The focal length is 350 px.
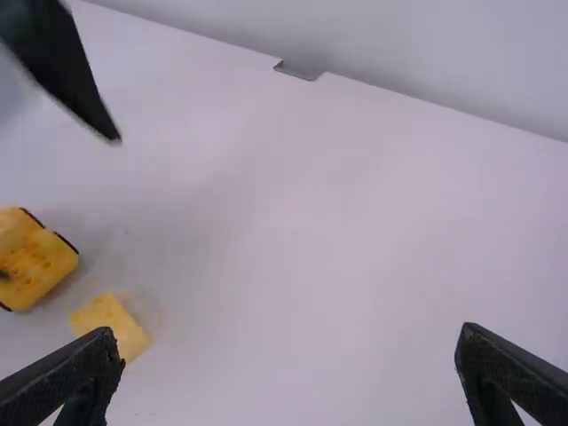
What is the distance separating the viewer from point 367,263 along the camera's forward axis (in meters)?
0.274

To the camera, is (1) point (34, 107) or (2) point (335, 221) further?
(1) point (34, 107)

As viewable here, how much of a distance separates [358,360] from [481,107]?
332 mm

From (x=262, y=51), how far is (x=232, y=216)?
0.329m

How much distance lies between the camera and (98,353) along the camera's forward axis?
86 millimetres

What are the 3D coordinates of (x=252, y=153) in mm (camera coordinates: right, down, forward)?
(-34, -66, 361)

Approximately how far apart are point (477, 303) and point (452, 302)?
1.8cm

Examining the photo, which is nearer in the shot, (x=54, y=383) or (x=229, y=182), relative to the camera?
(x=54, y=383)

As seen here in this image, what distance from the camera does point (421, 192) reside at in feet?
1.044

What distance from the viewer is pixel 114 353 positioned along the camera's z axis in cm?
9.4

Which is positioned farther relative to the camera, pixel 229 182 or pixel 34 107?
pixel 34 107

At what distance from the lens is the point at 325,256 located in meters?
0.279

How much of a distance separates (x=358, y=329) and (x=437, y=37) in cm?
32.9

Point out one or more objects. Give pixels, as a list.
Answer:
- loose block [112,326]

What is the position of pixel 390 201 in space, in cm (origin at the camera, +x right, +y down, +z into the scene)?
(9.5, -1.4, 31.2)

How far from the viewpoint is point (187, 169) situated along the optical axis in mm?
348

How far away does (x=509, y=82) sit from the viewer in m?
0.367

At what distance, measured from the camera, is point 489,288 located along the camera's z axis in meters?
0.255
